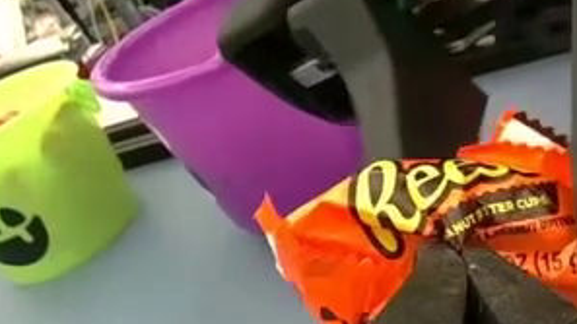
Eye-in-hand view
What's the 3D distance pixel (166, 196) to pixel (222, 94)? About 225 millimeters, straight-line.
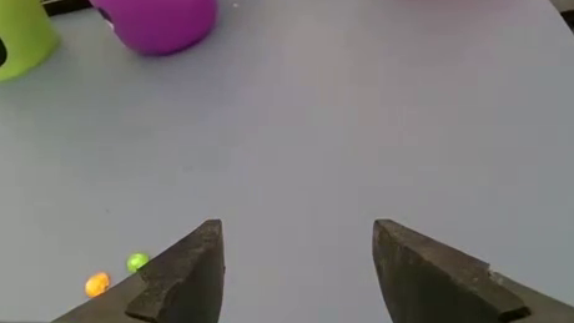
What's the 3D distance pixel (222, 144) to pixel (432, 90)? About 172 millimeters, straight-line.
